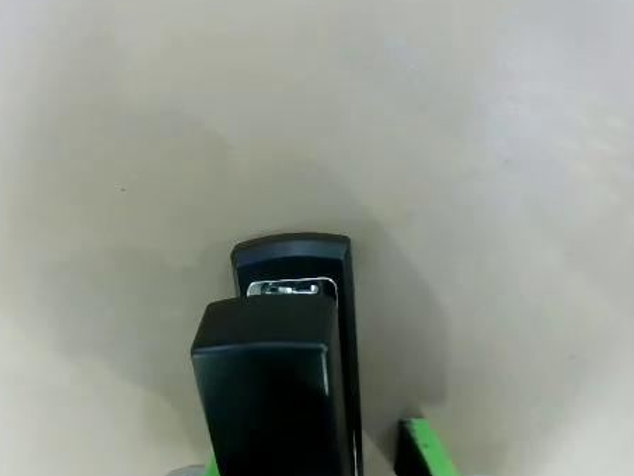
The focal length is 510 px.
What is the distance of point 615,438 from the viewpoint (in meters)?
0.143

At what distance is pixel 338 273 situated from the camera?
132 mm

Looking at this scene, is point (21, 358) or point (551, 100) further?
point (21, 358)

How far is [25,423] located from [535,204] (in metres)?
0.191

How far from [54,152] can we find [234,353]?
0.316ft

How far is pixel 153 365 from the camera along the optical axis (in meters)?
0.152

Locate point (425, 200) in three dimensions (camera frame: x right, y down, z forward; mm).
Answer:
(30, -11, 136)

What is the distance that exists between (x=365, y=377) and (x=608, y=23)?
5.05 inches

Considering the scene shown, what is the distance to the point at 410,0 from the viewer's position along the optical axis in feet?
0.414

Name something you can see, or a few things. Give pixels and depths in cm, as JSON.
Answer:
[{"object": "black stapler", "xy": [279, 399], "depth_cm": 9.4}]

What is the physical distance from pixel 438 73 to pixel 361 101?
22 millimetres

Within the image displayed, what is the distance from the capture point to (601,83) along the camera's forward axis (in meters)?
0.125

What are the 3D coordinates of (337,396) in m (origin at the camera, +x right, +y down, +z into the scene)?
(0.004, 0.031, 0.095)

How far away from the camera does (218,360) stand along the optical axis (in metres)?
0.092

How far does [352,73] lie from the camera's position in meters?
0.131

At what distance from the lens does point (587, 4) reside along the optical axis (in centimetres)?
12.1

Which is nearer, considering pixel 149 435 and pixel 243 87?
pixel 243 87
